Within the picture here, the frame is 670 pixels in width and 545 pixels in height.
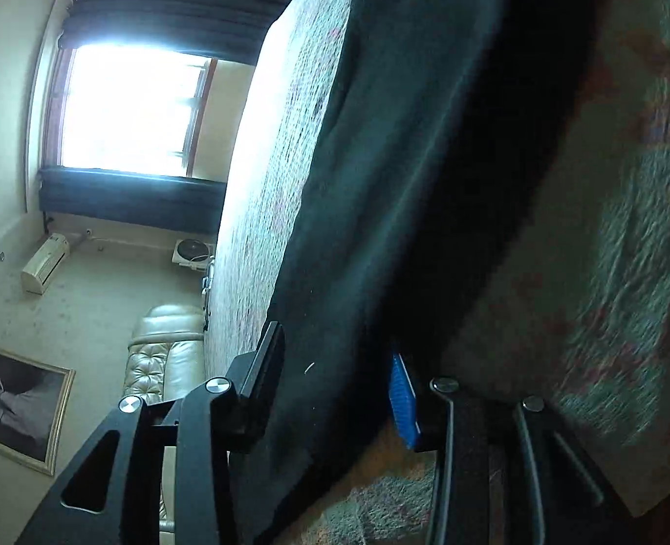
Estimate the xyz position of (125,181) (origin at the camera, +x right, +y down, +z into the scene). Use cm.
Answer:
(-225.6, -93.7, 254.5)

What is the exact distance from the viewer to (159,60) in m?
2.206

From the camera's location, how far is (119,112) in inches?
92.19

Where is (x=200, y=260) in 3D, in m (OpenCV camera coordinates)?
(-1.369, -0.113, 2.832)

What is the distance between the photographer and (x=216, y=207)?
10.104 ft

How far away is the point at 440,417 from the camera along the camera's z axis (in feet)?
0.226

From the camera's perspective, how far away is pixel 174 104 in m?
2.572

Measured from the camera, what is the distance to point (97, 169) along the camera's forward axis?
242.9 cm

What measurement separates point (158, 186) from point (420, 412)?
11.167 ft

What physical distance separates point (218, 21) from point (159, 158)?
1.657 metres

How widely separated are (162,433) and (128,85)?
3.713m

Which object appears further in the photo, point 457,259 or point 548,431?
point 457,259

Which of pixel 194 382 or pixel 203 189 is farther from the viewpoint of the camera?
pixel 203 189

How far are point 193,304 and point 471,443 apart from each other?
110.22 inches

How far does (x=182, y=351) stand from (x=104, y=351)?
0.781 meters

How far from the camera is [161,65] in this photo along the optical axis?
2247 millimetres

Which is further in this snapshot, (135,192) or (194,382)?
(135,192)

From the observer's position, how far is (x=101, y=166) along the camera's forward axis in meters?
2.537

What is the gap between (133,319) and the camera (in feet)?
6.977

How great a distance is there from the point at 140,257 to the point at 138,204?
23.20 inches

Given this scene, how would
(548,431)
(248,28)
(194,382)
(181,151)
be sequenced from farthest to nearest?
(181,151) → (248,28) → (194,382) → (548,431)

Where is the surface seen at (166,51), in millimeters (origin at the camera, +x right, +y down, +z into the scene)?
(-1704, -2183, 2032)

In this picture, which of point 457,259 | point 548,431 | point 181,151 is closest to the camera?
point 548,431
